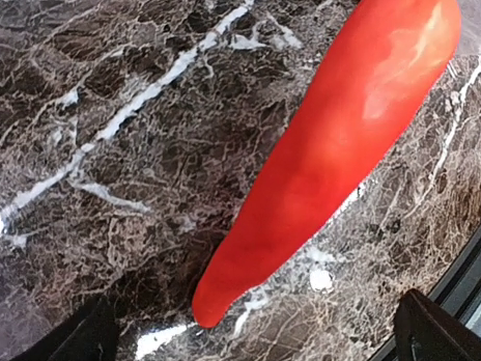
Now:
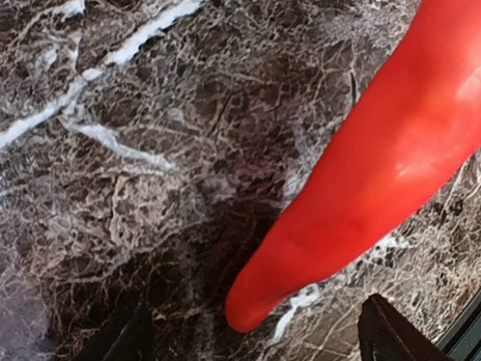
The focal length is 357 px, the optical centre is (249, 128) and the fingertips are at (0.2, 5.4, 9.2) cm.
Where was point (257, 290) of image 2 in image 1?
[210, 294]
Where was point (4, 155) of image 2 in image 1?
[30, 207]
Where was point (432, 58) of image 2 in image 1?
[310, 127]
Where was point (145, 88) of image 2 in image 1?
[126, 155]
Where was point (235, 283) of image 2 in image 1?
[196, 291]
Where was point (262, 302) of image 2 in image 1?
[215, 304]
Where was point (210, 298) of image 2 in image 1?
[182, 302]
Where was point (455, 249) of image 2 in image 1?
[395, 261]
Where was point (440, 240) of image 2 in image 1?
[378, 254]
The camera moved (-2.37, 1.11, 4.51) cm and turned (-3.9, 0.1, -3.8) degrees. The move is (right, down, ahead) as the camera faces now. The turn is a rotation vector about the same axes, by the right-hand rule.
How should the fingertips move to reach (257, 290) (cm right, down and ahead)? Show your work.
Same point in image 1: (210, 294)
Lens distortion: too large to triangulate
Depth ~ 9.9 cm
Right of the camera ~ 0.2 cm
Down from the camera ~ 4.9 cm
From the fingertips = (right, down, depth) - fingertips = (0.2, 4.9, 9.9) - (0.2, 5.4, 9.2) = (0.0, -0.5, 0.7) cm
Would closing now pinch that exact spot? maybe
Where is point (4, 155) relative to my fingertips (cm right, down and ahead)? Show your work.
Same point in image 1: (30, 207)
Lens distortion: too large to triangulate
Depth ~ 9.4 cm
Right of the camera ~ -7.7 cm
Down from the camera ~ 0.9 cm
From the fingertips = (right, down, depth) - fingertips = (-7.7, 0.9, 9.4) - (0.2, 5.4, 9.2) = (-7.9, -4.5, 0.2) cm
Would closing now pinch that exact spot? no
